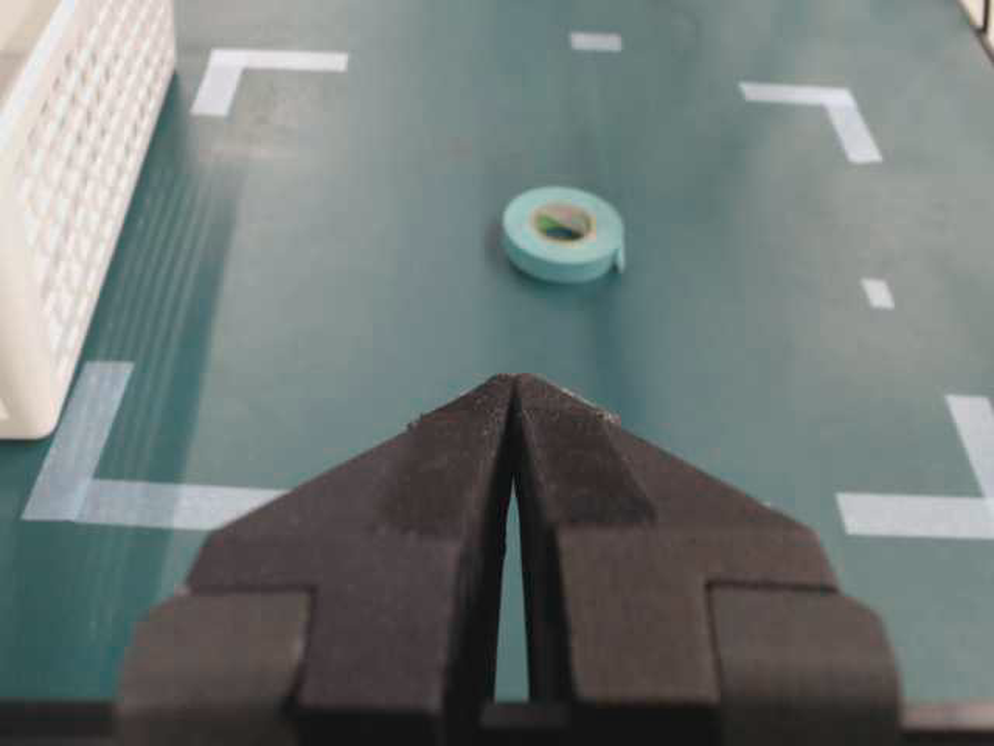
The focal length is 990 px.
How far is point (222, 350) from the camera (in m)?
0.379
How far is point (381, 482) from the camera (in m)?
0.097
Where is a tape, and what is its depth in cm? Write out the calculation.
Location: (564, 233)
Opposite edges: (505, 234), (623, 234)
Apparent span = 623 - 505 = 118 px
True span ≈ 5.2 cm
Distance from the camera = focal length × true span / apparent span = 990 × 5.2 / 118 = 43.6 cm
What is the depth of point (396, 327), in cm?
39.6
